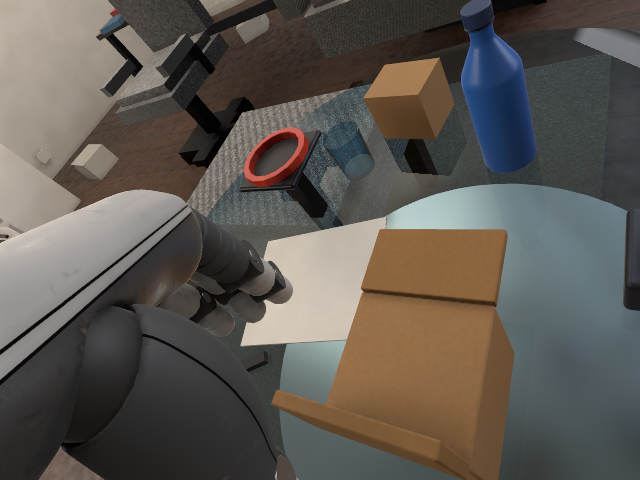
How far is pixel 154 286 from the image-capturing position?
12.2cm

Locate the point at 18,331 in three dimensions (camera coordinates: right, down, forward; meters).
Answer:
(-0.056, 0.017, 0.076)

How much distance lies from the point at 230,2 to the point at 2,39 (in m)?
2.23

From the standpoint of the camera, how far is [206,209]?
137.1 centimetres

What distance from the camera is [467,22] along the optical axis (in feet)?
1.36

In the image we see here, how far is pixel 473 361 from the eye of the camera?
32.4cm

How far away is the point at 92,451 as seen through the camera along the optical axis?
90 millimetres

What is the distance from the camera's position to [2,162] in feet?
9.74

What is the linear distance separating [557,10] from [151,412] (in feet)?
7.52

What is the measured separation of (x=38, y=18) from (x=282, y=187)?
16.135 feet

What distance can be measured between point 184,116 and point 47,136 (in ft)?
6.06

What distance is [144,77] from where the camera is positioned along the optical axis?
7.478 ft

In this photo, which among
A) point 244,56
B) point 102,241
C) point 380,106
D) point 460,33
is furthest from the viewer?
point 244,56

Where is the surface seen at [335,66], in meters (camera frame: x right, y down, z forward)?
(0.097, -1.086, 2.531)

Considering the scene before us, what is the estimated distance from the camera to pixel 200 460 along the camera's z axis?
9.9 centimetres

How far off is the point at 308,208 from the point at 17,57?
4.67 metres

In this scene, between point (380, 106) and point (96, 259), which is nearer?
point (96, 259)

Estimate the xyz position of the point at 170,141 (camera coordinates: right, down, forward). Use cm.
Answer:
(-117.3, -77.3, 317.4)

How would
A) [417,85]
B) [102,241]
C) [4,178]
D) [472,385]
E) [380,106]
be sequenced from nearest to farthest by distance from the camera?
1. [102,241]
2. [472,385]
3. [417,85]
4. [380,106]
5. [4,178]

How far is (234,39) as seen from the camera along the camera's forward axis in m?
3.83

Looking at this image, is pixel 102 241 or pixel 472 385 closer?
pixel 102 241

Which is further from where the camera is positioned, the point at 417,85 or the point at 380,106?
the point at 380,106

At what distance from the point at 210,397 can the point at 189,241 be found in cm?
6.4
